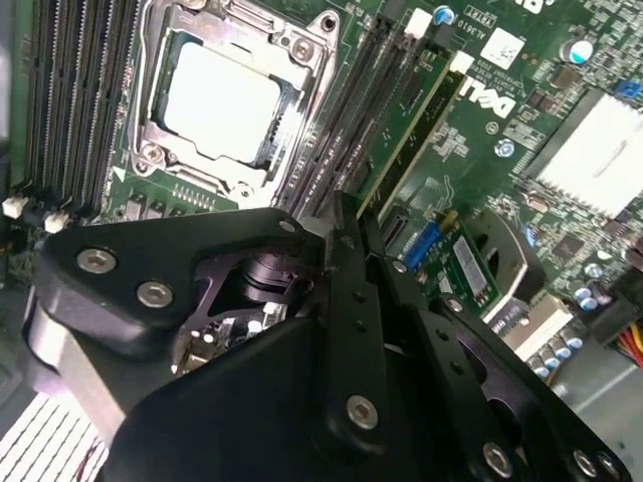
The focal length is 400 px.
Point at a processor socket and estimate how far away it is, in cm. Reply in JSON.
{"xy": [226, 105], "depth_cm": 16.9}
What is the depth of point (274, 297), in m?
0.111
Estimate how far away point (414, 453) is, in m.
0.068
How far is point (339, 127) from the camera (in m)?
0.176
